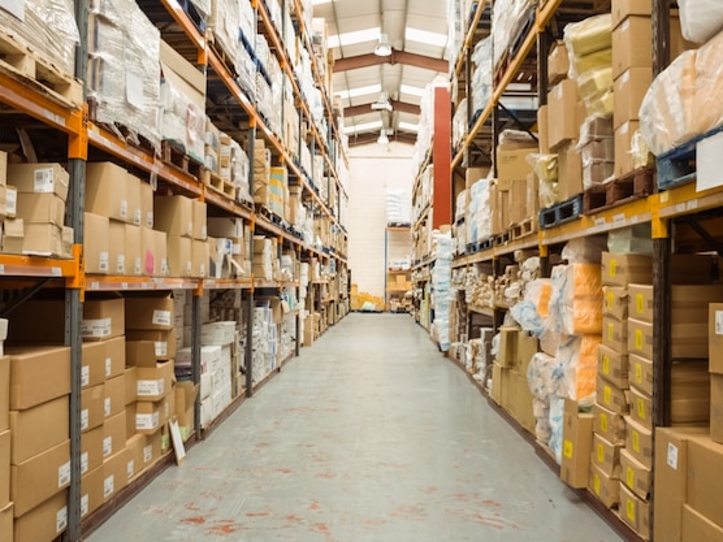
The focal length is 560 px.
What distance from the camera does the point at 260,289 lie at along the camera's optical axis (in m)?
8.02

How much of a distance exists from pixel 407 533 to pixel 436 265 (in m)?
7.51

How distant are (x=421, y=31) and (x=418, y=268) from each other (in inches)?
251

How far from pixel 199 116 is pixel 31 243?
201 cm

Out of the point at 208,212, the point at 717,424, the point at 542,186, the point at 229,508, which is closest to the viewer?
the point at 717,424

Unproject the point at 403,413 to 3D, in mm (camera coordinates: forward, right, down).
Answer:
(5205, 391, 1321)

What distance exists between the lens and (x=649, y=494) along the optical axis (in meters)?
2.48

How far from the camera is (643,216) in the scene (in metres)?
2.63

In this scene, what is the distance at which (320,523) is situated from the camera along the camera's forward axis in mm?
2850

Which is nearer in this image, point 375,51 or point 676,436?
point 676,436

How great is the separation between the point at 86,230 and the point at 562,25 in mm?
4137

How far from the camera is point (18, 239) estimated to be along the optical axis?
2.31m

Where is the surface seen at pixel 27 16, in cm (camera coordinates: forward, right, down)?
(218, -127, -97)

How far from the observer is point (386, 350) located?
32.5ft

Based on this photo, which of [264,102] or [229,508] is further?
[264,102]

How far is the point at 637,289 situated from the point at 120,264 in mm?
2623

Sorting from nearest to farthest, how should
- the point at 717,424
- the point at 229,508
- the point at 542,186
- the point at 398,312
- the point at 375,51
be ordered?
1. the point at 717,424
2. the point at 229,508
3. the point at 542,186
4. the point at 375,51
5. the point at 398,312

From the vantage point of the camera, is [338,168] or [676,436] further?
[338,168]

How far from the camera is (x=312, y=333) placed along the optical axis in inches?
437

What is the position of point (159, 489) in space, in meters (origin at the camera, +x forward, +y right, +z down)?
(3.35, -1.19, 1.29)

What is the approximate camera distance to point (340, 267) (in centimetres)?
1756

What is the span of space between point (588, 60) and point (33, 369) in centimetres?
334

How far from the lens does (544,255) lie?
430 cm
